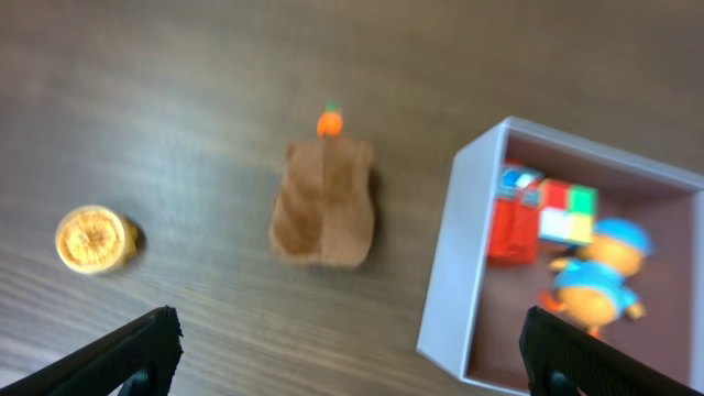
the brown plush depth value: 0.247 m
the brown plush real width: 0.069 m
